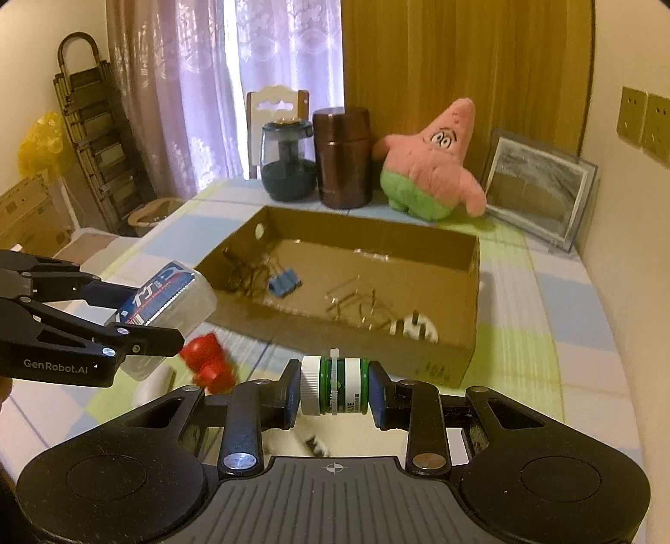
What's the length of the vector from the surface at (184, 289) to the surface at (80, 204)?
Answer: 2068mm.
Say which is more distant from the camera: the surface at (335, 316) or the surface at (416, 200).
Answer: The surface at (416, 200).
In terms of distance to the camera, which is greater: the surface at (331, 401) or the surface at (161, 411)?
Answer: The surface at (331, 401).
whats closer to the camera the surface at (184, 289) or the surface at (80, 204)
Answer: The surface at (184, 289).
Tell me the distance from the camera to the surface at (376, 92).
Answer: 572mm.
